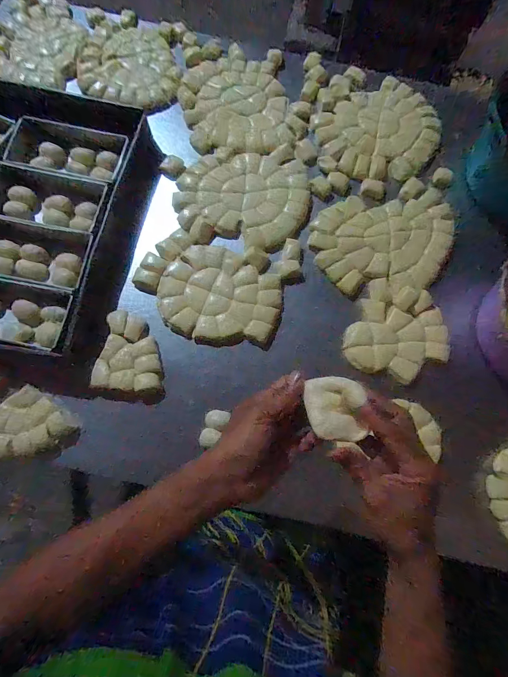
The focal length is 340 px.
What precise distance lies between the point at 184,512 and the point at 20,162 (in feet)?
2.12

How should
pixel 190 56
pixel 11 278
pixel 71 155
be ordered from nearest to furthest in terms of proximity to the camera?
pixel 11 278 < pixel 71 155 < pixel 190 56

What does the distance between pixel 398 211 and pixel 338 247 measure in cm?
13.7

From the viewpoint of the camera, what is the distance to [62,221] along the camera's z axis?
58.5 centimetres

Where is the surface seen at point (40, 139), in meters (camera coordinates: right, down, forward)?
(-0.380, -0.355, 0.598)

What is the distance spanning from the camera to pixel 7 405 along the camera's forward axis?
509mm

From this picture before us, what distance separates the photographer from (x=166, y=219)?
0.60m

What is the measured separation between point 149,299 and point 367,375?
384 millimetres

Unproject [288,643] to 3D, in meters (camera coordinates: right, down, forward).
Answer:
(0.027, 0.245, 0.270)

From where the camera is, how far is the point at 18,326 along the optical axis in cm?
54.7

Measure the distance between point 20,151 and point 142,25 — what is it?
1.279 ft

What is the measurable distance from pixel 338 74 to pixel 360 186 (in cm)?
26.0

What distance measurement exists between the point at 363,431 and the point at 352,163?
526mm

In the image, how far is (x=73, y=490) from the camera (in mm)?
494

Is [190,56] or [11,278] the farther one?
[190,56]

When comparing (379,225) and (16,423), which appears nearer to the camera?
(16,423)

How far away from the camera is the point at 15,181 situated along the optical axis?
584mm

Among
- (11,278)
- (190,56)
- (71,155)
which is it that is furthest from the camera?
(190,56)

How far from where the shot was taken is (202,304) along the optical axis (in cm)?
56.5

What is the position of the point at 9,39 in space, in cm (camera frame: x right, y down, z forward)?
(-48.2, -59.2, 66.4)

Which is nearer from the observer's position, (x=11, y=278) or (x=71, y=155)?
(x=11, y=278)

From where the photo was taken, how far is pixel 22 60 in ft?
2.15

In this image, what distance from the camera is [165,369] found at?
54.4 cm
